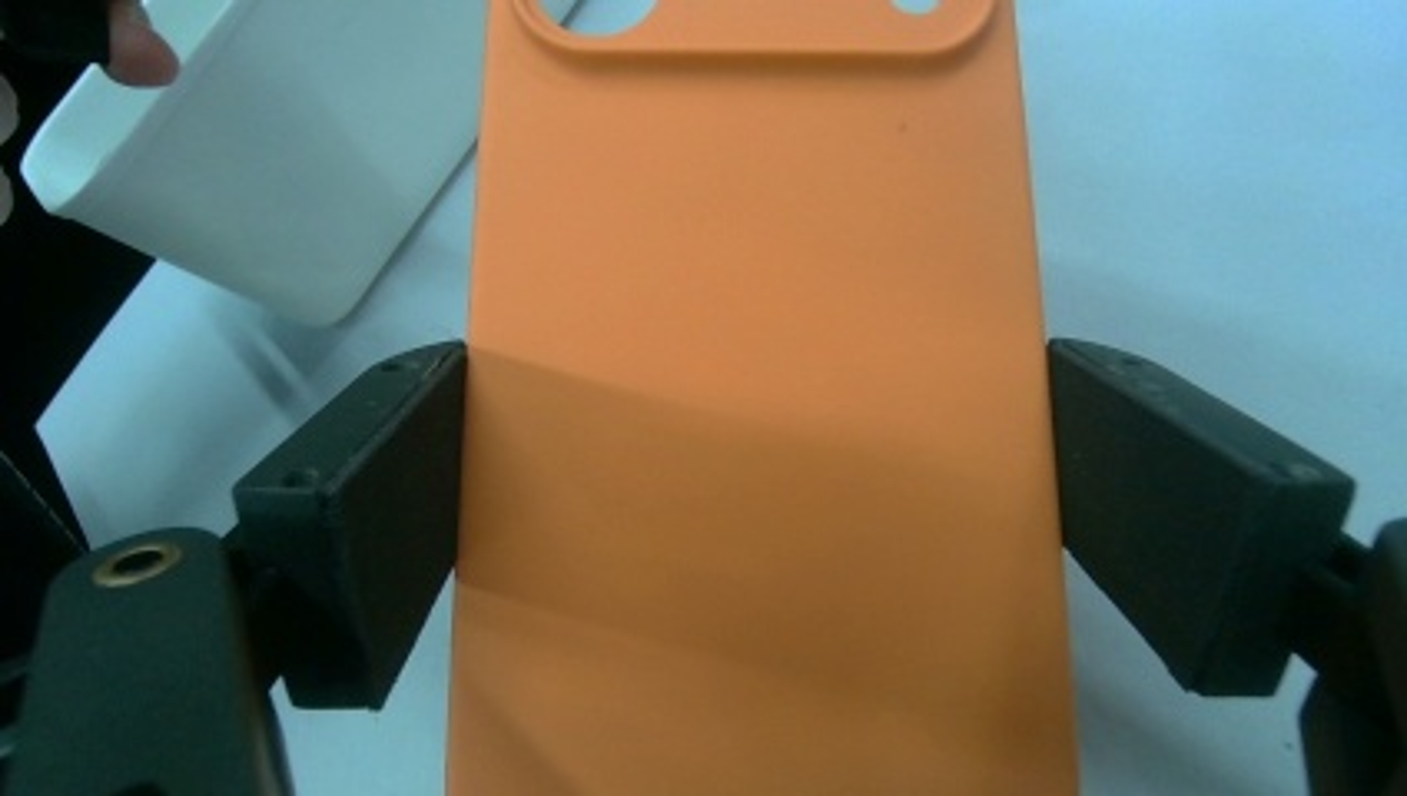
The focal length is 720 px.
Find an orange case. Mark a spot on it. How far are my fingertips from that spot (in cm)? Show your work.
Where the fingertips would meet: at (759, 439), depth ≈ 11.2 cm
Orange case: at (758, 598), depth ≈ 8.5 cm
Ahead = object depth − fingertip depth = 8.5 − 11.2 = -2.7 cm
Right of the fingertips ≈ -0.2 cm
Down from the fingertips ≈ 1.7 cm
Distance = √(ahead² + right² + down²) = √((-2.7)² + (-0.2)² + 1.7²) = 3.2 cm
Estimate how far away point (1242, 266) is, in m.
0.142
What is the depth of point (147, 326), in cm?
39.6
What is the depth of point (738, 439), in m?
0.087
